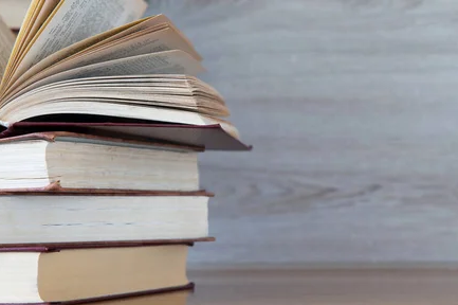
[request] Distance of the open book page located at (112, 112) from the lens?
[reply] That's 65.2 cm.
